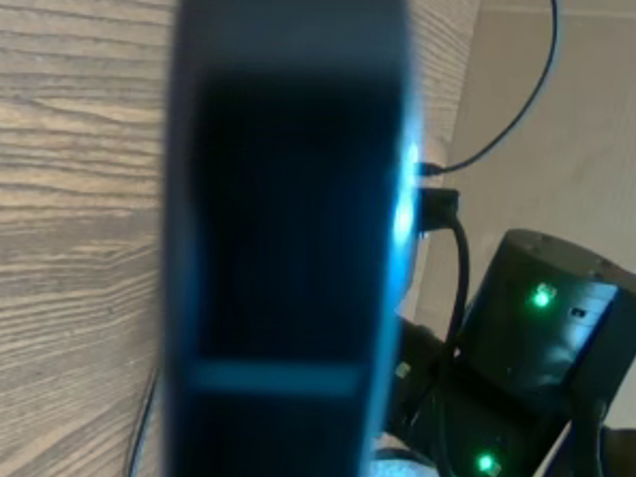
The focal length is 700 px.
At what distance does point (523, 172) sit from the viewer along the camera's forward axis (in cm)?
89.3

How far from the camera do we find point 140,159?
1.161 ft

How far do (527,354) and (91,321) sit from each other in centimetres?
20.7

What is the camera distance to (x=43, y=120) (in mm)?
286

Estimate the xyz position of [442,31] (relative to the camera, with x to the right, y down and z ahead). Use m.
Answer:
(0.127, -0.218, 0.778)

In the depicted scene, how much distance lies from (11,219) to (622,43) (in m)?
0.746

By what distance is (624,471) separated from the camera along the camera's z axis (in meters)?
0.313

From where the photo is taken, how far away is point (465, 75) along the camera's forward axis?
2.979ft

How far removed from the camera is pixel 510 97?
0.896 metres

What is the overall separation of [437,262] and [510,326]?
0.604 m

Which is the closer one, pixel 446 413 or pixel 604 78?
pixel 446 413

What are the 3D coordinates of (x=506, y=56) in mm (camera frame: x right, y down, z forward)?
(220, -217, 893)

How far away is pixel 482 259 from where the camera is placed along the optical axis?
92.1 cm

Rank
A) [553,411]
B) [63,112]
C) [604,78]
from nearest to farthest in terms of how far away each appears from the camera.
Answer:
[63,112], [553,411], [604,78]

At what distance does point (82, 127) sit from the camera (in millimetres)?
310

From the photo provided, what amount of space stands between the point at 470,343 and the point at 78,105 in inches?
8.27

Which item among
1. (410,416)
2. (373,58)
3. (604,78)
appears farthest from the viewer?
(604,78)

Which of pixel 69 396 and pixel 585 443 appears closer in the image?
pixel 585 443

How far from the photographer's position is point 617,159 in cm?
84.8

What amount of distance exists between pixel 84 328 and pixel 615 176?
69.0cm

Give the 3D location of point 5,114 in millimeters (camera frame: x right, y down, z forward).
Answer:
(-125, -50, 266)

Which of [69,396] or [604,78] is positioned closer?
[69,396]

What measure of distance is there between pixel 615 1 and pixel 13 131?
74.4 cm
